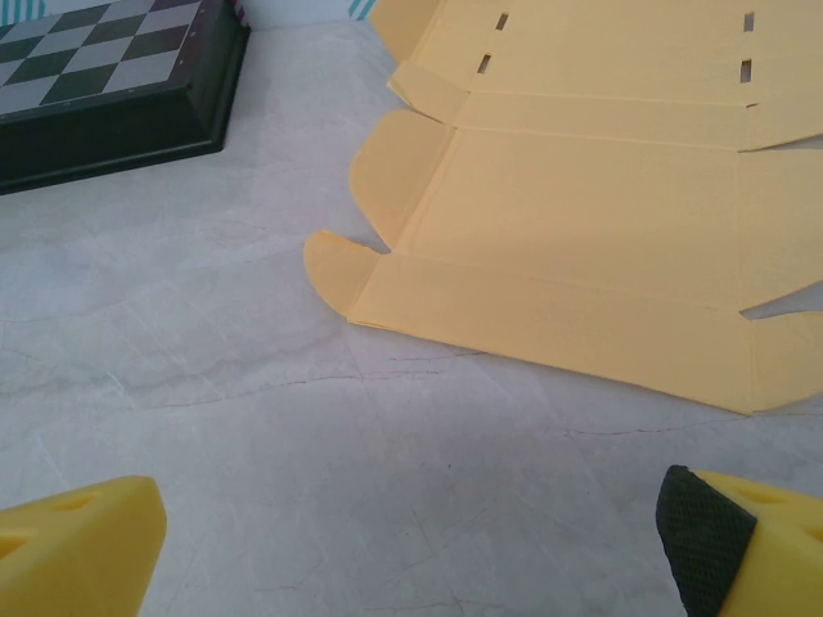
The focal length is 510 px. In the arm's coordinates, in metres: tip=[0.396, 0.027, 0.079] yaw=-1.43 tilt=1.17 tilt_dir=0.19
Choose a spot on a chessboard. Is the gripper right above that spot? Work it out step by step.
Chessboard: at (124, 84)
Going straight down, the gripper lands at: (446, 585)
Gap right in the image ≈ -0.171 m
Gap up in the image ≈ 0.261 m
Image right, in the arm's axes = (cos(yaw), sin(yaw)) = (cos(-1.43), sin(-1.43)) = (0.140, -0.990)
Image up, in the arm's axes = (-sin(yaw), cos(yaw)) = (0.990, 0.140)
Move = gap right · image right + gap up · image up = -0.171 · (0.140, -0.990) + 0.261 · (0.990, 0.140) = (0.234, 0.206) m
New position = tip + move = (0.396, 0.027) + (0.234, 0.206) = (0.630, 0.233) m
Distance to move = √(0.234² + 0.206²) = 0.312 m
Lined up (within 0.02 m)? 0.312 ≥ 0.02, so no
